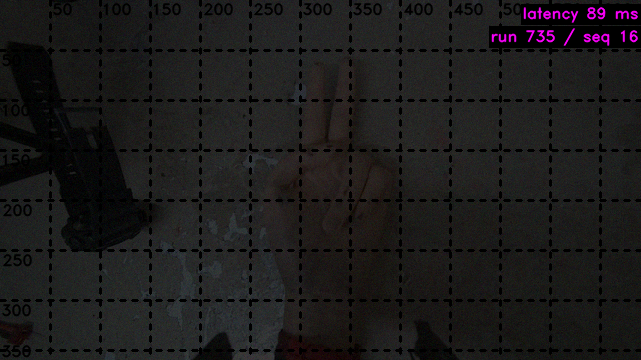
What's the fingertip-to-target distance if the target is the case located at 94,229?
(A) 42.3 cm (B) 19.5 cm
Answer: B
